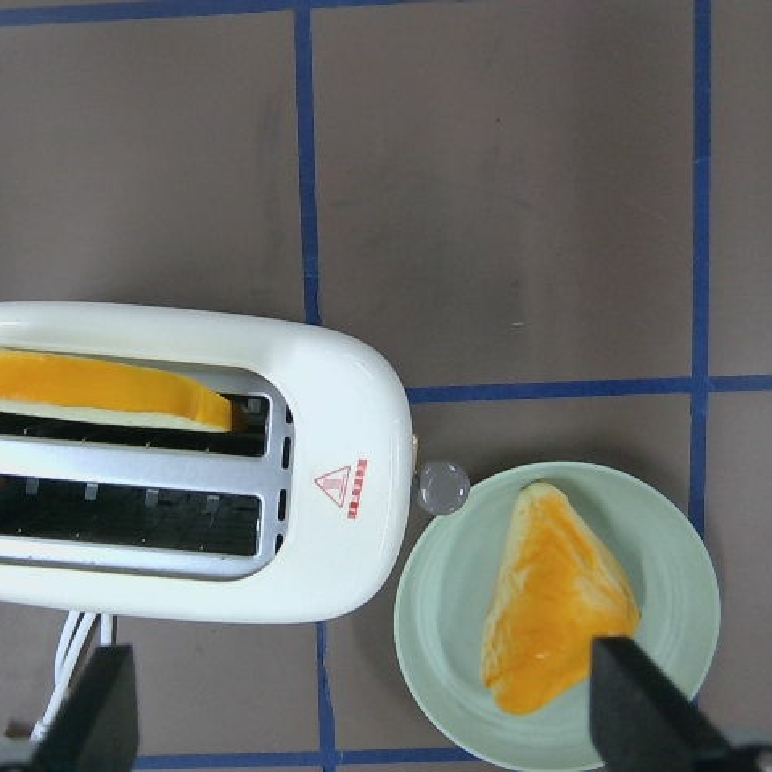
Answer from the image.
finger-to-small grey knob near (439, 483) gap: 166 mm
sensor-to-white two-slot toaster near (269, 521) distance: 308 mm
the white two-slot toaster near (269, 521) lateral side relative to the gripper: Left
